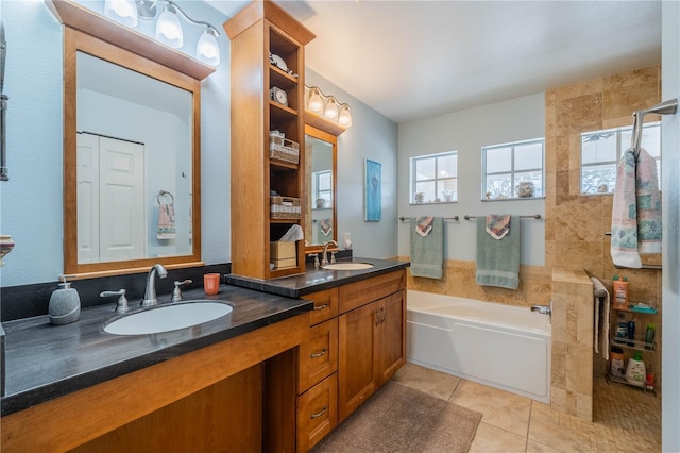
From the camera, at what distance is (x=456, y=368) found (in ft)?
7.55

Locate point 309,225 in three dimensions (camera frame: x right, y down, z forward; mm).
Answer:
(-245, -4, 2297)

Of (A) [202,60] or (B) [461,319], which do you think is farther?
(B) [461,319]

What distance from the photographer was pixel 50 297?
105cm

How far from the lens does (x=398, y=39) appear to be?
190cm

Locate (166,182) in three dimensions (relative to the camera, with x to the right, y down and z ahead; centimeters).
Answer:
(-87, -22, 142)

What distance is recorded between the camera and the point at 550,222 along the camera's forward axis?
2.58 meters

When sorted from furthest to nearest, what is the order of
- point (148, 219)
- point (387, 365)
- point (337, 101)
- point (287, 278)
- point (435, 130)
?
point (435, 130) → point (337, 101) → point (387, 365) → point (287, 278) → point (148, 219)

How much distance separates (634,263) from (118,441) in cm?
191

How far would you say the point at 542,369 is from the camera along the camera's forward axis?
198 centimetres

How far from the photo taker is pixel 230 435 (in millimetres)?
1319

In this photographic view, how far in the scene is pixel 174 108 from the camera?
4.75 feet

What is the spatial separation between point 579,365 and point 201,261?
2453 millimetres

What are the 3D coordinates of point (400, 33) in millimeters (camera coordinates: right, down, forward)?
(389, -1250, 1837)

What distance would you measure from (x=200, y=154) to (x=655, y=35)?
9.64 ft

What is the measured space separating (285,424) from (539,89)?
325cm

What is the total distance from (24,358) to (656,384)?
356 cm

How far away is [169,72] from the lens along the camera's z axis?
1.41 meters

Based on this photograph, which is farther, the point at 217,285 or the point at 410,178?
the point at 410,178

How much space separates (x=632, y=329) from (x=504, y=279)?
920mm

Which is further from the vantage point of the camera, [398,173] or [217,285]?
[398,173]

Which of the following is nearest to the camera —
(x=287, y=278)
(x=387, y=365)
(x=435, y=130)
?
(x=287, y=278)

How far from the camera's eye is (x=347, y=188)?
8.83 feet
